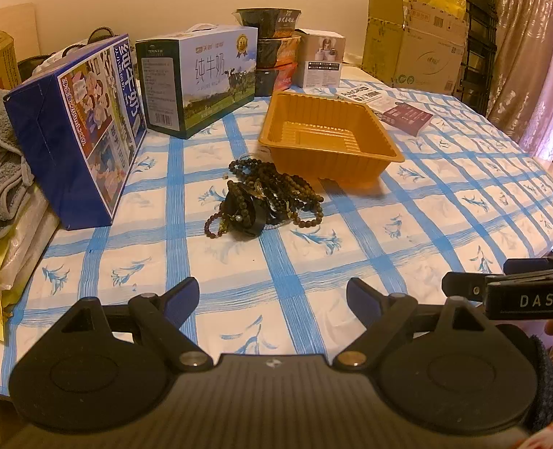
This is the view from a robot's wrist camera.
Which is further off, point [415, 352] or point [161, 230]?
Farther: point [161, 230]
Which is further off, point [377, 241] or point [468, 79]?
Farther: point [468, 79]
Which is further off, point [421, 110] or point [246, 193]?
Farther: point [421, 110]
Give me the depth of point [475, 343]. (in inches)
Somewhere near 2.1 inches.
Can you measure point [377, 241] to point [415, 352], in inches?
Just about 11.3 inches.
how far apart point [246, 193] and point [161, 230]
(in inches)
Estimated: 4.7 inches.
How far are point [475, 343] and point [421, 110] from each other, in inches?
Best guess: 32.3 inches.
